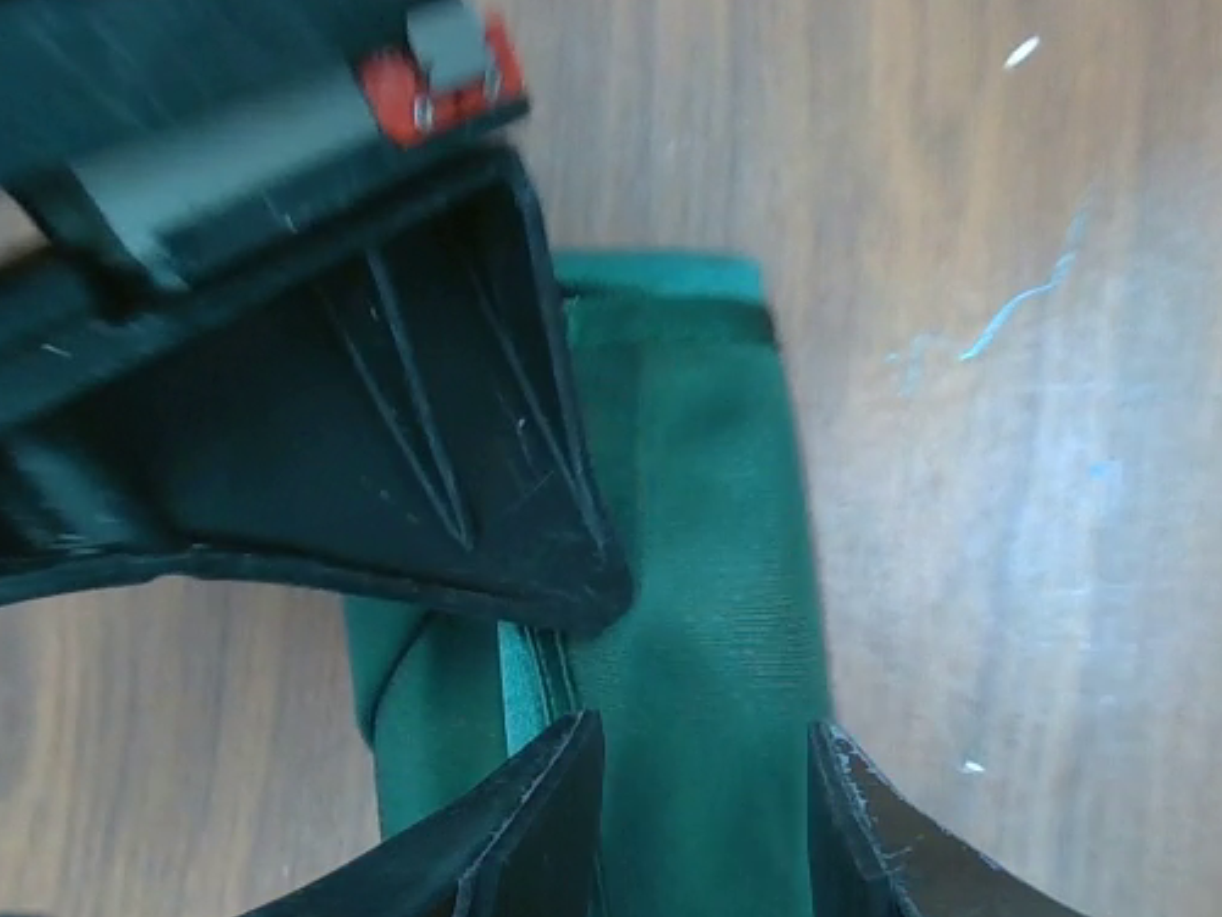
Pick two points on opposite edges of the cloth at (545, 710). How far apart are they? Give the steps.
True size ≈ 9.5 cm
Opposite edges: (358, 714), (829, 706)
Apparent size = √((829 - 358)² + (714 - 706)²) = 471 px
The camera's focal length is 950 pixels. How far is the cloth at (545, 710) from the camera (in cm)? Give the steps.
Distance = focal length · true size / apparent size = 950 · 9.5 / 471 = 19.2 cm
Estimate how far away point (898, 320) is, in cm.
19.9
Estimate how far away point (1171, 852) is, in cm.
18.8
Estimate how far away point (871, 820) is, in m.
0.101
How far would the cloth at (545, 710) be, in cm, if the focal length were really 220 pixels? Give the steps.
Distance = focal length · true size / apparent size = 220 · 9.5 / 471 = 4.4 cm
